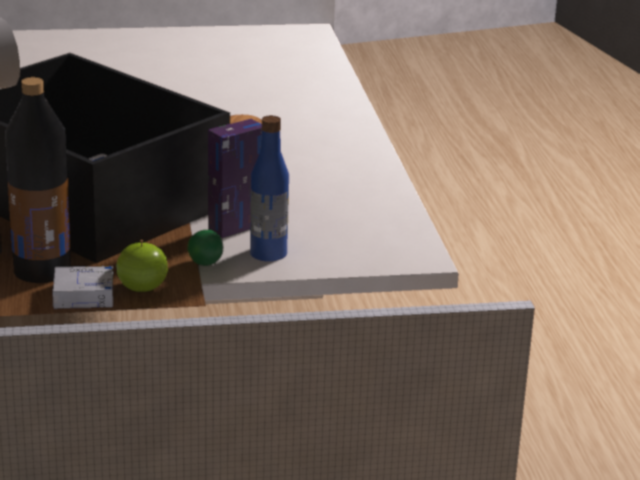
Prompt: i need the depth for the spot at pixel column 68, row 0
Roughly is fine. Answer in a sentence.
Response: From the viewpoint of this photo, the spot at pixel column 68, row 0 is 3.4 metres away.

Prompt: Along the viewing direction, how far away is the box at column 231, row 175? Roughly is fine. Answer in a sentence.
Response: The camera's distance to the box at column 231, row 175 comes out to 2.5 metres.

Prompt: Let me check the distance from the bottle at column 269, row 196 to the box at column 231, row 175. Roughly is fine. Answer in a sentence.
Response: As the crow flies, the bottle at column 269, row 196 to the box at column 231, row 175 is 0.1 metres.

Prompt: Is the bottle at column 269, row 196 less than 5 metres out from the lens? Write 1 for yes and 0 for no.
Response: 1

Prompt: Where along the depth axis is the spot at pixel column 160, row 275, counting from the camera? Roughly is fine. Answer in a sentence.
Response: From the lens, the spot at pixel column 160, row 275 is about 2.3 metres away.

